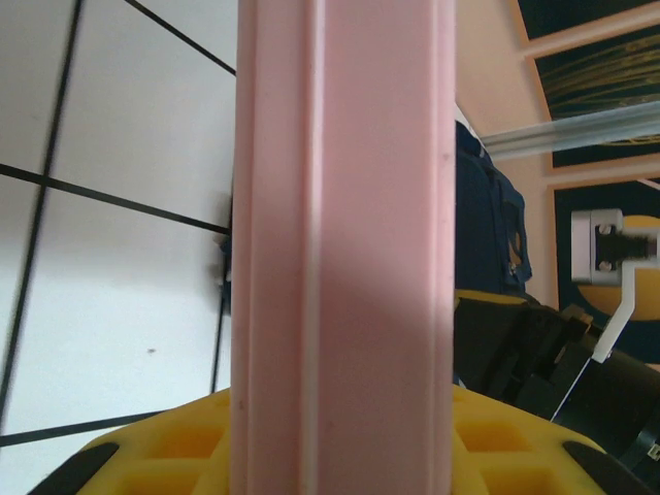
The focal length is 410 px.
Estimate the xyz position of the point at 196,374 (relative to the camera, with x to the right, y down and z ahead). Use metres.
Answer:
(-0.071, 0.068, 0.220)

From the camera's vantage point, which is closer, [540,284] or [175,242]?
[175,242]

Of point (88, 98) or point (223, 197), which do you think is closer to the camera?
point (88, 98)

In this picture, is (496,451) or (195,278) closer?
(496,451)

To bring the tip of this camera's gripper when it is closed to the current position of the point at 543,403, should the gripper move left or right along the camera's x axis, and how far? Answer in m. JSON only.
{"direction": "right", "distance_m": 0.113}

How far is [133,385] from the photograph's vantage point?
0.627 feet

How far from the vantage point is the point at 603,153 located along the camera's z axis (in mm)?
730

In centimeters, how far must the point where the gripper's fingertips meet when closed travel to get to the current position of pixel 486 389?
17.7

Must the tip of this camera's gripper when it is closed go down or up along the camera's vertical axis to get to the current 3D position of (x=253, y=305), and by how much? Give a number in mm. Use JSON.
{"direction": "up", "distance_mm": 27}

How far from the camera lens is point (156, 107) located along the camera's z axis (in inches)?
8.15

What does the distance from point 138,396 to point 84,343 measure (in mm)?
38

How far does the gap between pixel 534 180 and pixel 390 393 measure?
0.847m

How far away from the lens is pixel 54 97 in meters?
0.168

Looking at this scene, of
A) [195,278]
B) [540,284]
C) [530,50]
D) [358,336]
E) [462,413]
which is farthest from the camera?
[540,284]

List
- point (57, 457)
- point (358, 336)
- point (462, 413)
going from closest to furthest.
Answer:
point (358, 336) → point (462, 413) → point (57, 457)

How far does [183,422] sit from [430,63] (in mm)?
69

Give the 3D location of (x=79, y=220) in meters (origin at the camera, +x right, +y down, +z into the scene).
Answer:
(-0.107, -0.013, 0.175)

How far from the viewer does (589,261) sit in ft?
0.680

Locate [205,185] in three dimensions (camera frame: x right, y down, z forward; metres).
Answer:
(-0.069, -0.037, 0.231)

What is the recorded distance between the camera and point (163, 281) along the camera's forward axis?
206 millimetres

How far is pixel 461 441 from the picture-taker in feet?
0.213

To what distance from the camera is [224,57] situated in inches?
9.68

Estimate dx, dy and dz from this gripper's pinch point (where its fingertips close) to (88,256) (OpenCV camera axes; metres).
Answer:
(-0.106, -0.031, 0.083)

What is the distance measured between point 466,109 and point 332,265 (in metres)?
0.751

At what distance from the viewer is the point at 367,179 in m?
0.049

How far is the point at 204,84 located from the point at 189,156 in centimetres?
4.6
